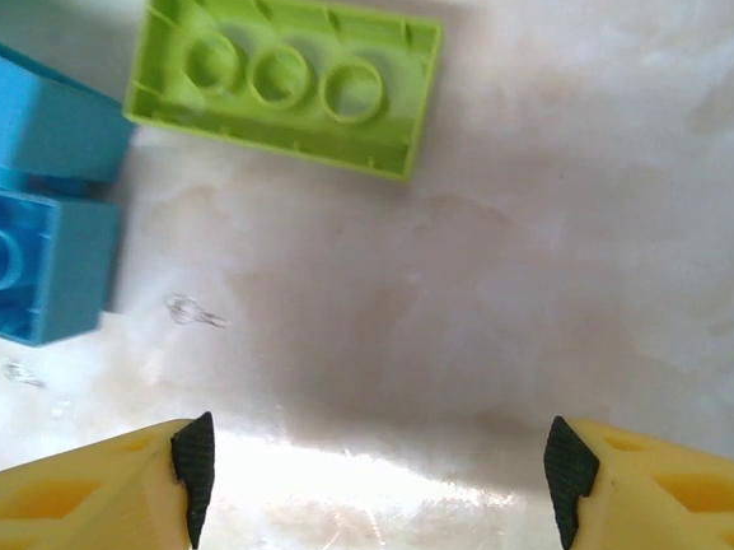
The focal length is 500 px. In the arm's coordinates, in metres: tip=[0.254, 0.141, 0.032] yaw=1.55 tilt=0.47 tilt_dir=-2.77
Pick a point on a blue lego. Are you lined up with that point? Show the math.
Blue lego: pixel (40, 250)
Where the gripper would land: (397, 404)
Error right in the picture ≈ -0.077 m
Error up in the picture ≈ 0.036 m
Picture right, in the arm's axes = (cos(yaw), sin(yaw)) = (cos(1.55), sin(1.55)) = (0.021, 1.000)
Picture up, in the arm's axes = (-sin(yaw), cos(yaw)) = (-1.000, 0.021)
Move = error right × picture right + error up × picture up = -0.077 × (0.021, 1.000) + 0.036 × (-1.000, 0.021) = (-0.038, -0.076) m
Target = tip + move = (0.254, 0.141) + (-0.038, -0.076) = (0.216, 0.065) m
Length of the move = √((-0.038)² + (-0.076)²) = 0.085 m
Lined up (within 0.02 m)? 0.085 ≥ 0.02, so no
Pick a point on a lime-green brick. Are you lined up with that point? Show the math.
Lime-green brick: pixel (300, 77)
Where the gripper would land: (397, 404)
Error right in the picture ≈ -0.020 m
Error up in the picture ≈ 0.075 m
Picture right, in the arm's axes = (cos(yaw), sin(yaw)) = (cos(1.55), sin(1.55)) = (0.021, 1.000)
Picture up, in the arm's axes = (-sin(yaw), cos(yaw)) = (-1.000, 0.021)
Move = error right × picture right + error up × picture up = -0.020 × (0.021, 1.000) + 0.075 × (-1.000, 0.021) = (-0.075, -0.018) m
Target = tip + move = (0.254, 0.141) + (-0.075, -0.018) = (0.179, 0.123) m
Length of the move = √((-0.075)² + (-0.018)²) = 0.077 m
Lined up (within 0.02 m)? 0.077 ≥ 0.02, so no
